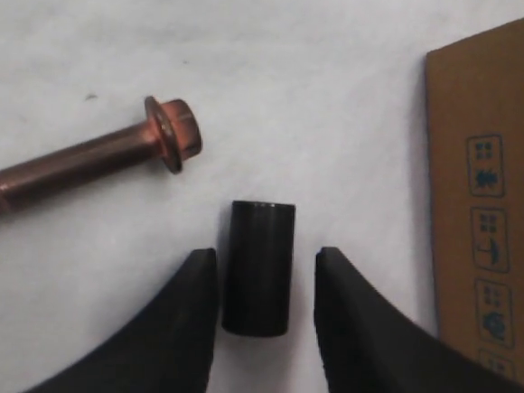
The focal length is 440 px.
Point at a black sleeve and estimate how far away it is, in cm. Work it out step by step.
Location: (258, 267)
Edges: (254, 337), (263, 203)
Size in pixels = sqrt((263 - 254)^2 + (337 - 203)^2) = 134 px
True size: about 3.5 cm
Distance = focal length * true size / size in pixels = 440 * 3.5 / 134 = 11.5 cm
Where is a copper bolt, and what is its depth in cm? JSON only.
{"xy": [89, 159], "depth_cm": 10.7}
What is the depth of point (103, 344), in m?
0.08
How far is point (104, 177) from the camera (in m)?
0.11
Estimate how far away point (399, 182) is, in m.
0.15
